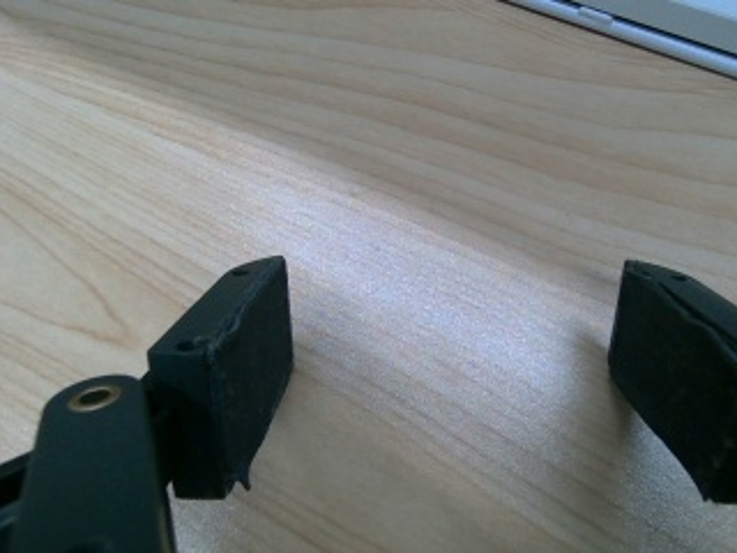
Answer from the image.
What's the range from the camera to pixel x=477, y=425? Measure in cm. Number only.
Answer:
9.8
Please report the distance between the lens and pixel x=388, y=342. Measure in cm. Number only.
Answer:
10.7
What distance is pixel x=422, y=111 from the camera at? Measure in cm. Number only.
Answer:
13.9
